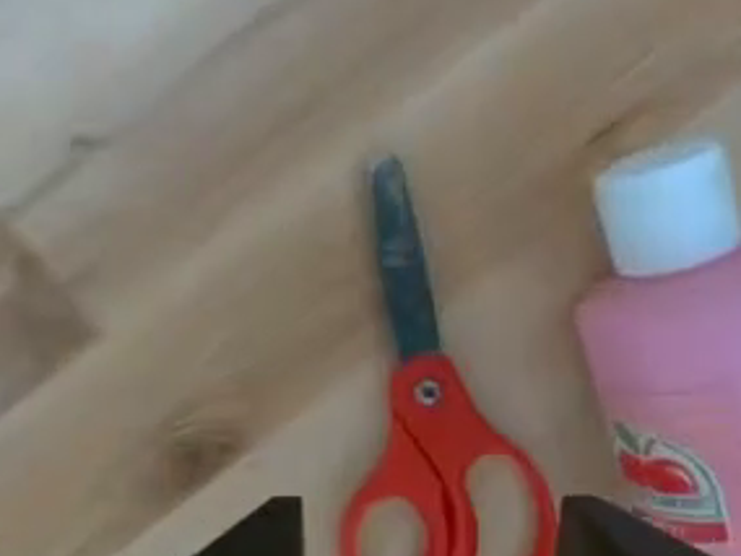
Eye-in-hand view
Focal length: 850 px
Prompt: What gripper opening do I need for the white cap?
Response: 0.028 m

Prompt: Find the distance between the blade at [409, 305] and the camera.
Response: 0.200 m

Prompt: how far between the white cap at [664, 188] and the blade at [409, 305]
Response: 0.062 m

